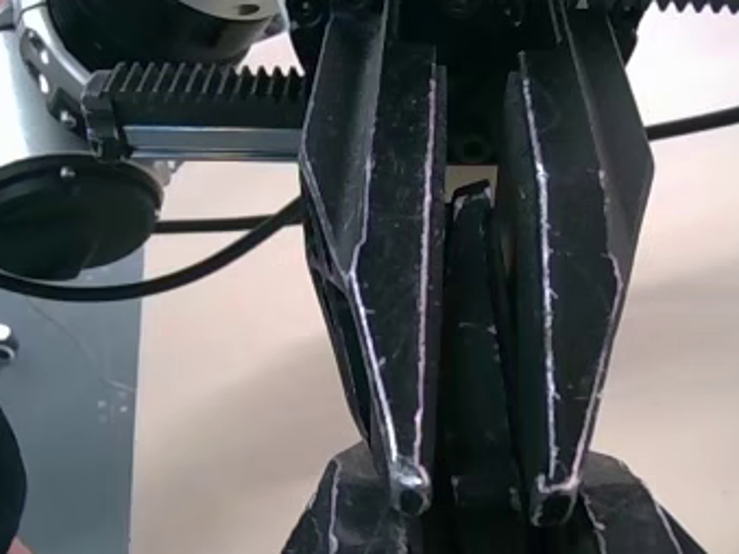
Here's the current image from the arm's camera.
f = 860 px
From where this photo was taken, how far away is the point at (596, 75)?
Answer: 10.3 cm
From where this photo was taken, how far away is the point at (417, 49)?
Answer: 10.4 cm
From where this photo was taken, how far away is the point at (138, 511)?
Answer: 35.6 cm
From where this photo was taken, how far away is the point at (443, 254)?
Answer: 8.8 cm
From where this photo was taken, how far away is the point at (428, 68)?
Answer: 10.1 cm
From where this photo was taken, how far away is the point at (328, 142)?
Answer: 9.5 cm
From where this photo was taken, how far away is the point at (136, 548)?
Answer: 34.1 cm
